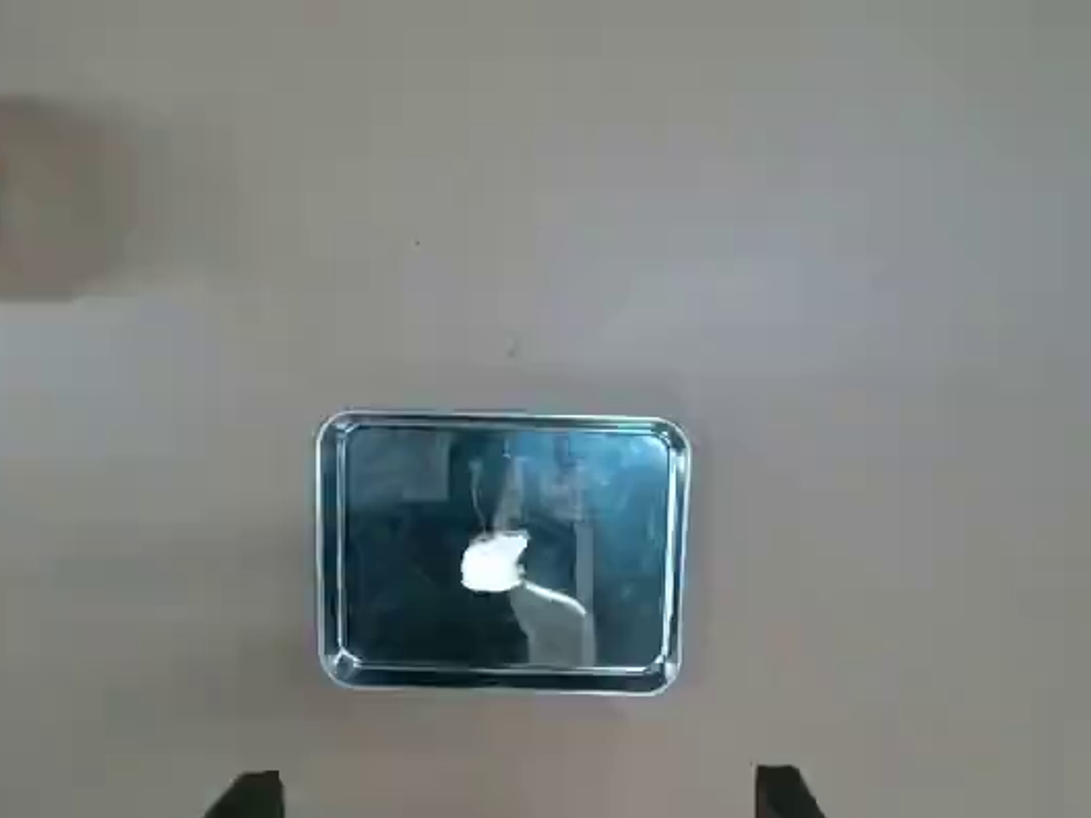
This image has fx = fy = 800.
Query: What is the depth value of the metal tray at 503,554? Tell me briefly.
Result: Close to 590 millimetres.
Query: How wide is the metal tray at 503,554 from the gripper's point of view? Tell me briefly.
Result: Probably around 267 millimetres.
